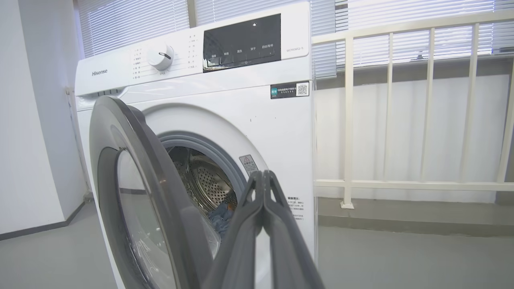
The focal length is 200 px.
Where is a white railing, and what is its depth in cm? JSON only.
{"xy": [472, 187], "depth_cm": 94.4}
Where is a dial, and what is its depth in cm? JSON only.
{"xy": [159, 53], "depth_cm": 40.4}
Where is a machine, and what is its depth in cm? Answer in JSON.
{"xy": [200, 121], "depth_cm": 41.9}
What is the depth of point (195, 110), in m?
0.416
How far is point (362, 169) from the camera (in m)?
1.124
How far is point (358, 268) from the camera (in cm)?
77.6
